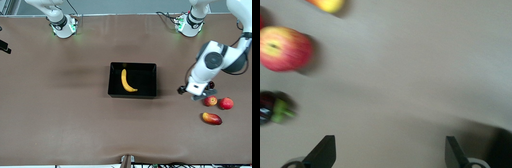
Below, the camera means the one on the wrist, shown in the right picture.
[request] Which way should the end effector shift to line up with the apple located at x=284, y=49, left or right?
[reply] left
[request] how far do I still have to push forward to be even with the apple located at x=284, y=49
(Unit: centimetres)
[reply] 12.4
